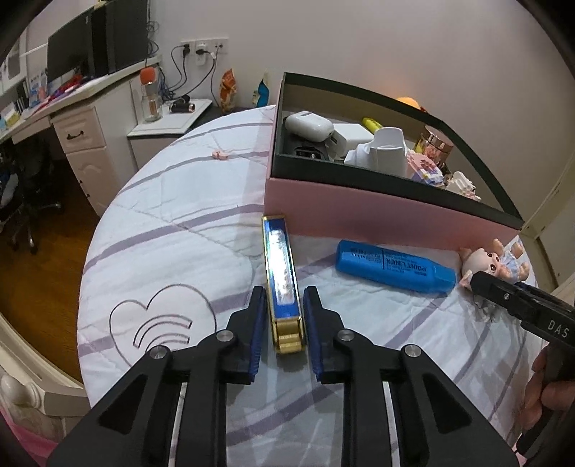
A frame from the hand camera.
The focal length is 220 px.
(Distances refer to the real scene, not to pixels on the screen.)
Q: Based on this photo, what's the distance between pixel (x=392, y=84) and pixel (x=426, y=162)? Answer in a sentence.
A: They're about 40.6 inches apart.
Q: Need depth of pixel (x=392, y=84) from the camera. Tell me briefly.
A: Depth: 33.0 inches.
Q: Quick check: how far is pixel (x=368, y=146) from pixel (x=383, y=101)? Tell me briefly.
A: roughly 7.2 inches
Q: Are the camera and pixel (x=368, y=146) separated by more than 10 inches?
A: no
